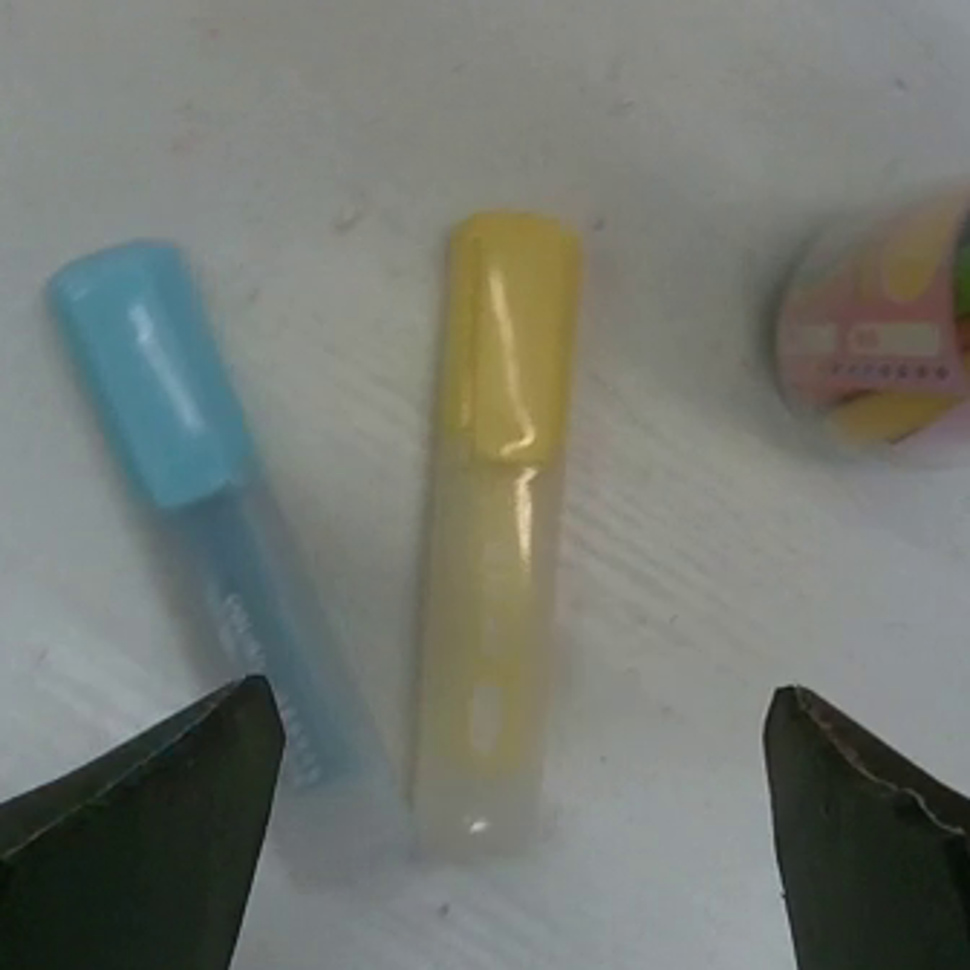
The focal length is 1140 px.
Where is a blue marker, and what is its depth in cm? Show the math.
Position in the image: (206, 529)
Edges: (104, 251), (320, 790)
Apparent span = sqrt((320 - 104)**2 + (790 - 251)**2) = 581 px
Real span ~ 9.9 cm
Depth = focal length * real span / apparent span = 1140 * 9.9 / 581 = 19.4 cm
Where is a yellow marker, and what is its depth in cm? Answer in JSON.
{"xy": [486, 529], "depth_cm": 20.3}
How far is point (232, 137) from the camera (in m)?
0.20
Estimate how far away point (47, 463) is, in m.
0.20
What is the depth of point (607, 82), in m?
0.21
